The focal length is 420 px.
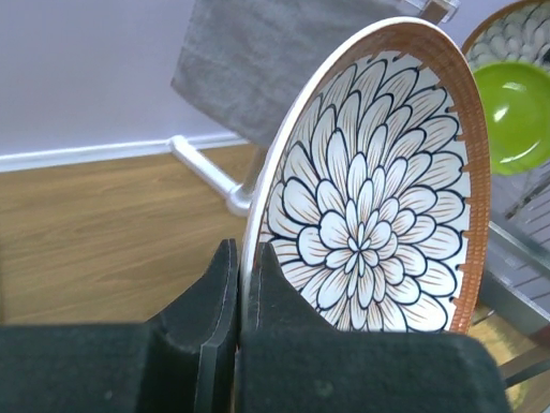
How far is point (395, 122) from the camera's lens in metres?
0.214

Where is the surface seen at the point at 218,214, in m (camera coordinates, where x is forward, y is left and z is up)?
(0.764, 0.104, -0.013)

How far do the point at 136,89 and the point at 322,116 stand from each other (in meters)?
0.620

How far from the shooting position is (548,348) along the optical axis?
33.6 cm

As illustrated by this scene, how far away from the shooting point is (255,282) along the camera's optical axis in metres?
0.101

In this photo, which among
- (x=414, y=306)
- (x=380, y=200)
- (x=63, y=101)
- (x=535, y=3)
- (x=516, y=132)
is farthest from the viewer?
(x=63, y=101)

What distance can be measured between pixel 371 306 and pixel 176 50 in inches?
23.68

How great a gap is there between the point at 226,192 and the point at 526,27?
0.519m

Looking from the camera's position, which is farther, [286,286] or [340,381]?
[286,286]

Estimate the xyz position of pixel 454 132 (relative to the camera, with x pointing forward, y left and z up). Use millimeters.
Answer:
(234, -100, 41)

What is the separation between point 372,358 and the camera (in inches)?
1.28

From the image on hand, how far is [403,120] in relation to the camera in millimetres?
217

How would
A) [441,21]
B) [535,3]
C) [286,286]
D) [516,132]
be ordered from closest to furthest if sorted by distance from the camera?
[286,286], [441,21], [535,3], [516,132]

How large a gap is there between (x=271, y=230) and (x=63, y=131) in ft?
2.164

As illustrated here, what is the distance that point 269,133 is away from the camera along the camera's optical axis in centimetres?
57.7

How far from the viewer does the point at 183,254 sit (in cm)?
68.6

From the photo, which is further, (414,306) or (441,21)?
(441,21)

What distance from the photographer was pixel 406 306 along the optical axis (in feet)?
0.813

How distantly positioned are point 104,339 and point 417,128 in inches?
8.59

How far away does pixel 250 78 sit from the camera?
533 millimetres

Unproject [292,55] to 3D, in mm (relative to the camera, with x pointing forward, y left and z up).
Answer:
(495, -20, 180)

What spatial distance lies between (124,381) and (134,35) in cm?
69.7

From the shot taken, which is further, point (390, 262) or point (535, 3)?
point (535, 3)
